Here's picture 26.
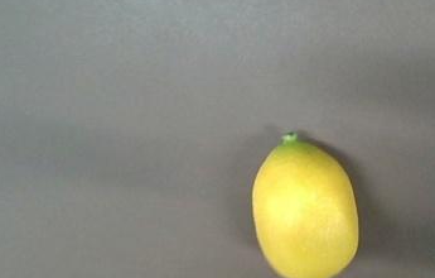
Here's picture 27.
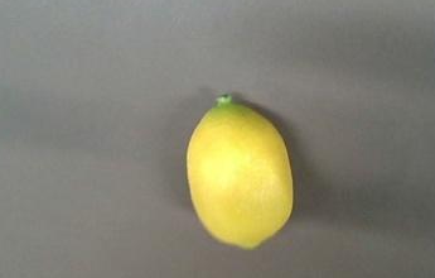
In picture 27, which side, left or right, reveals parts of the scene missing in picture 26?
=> Right.
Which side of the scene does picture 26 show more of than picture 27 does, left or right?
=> Left.
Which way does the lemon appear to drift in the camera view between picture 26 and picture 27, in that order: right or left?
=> Left.
